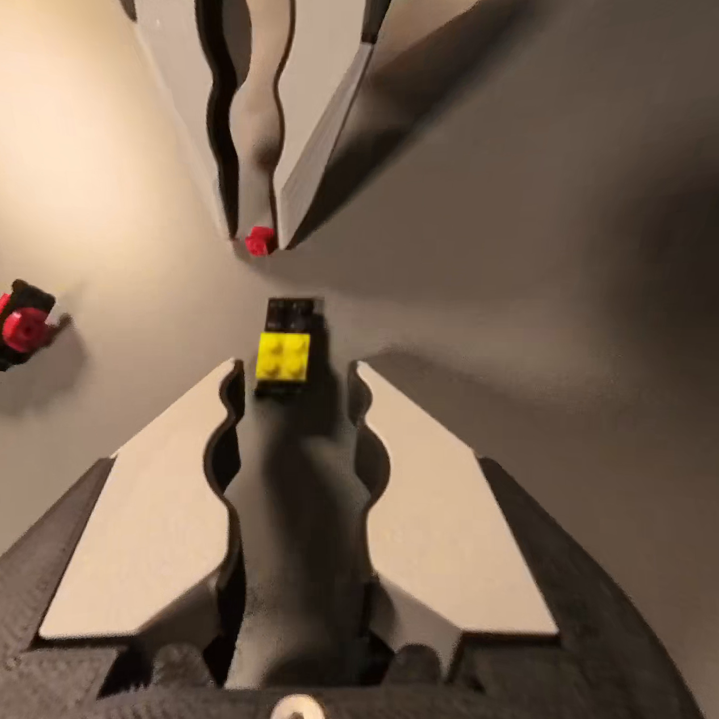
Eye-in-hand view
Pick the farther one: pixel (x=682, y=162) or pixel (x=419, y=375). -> pixel (x=682, y=162)
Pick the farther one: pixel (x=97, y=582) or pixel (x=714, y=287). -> pixel (x=714, y=287)
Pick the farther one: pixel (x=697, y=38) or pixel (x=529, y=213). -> pixel (x=697, y=38)
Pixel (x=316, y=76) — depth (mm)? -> about 138 mm
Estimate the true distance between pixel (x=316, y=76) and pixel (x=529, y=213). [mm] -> about 88 mm
